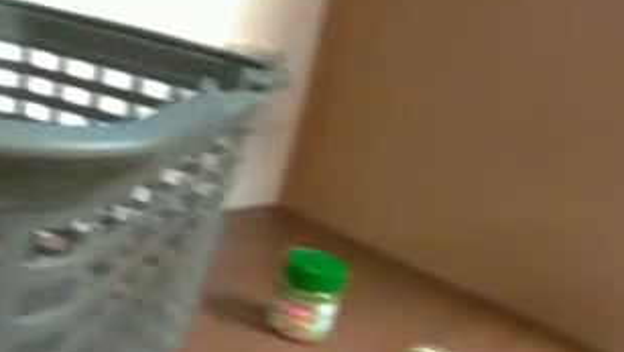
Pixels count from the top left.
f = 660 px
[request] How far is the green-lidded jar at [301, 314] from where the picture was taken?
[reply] 0.702 meters
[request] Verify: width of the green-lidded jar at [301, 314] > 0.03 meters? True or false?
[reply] true
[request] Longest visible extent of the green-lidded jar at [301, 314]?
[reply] 0.096 meters
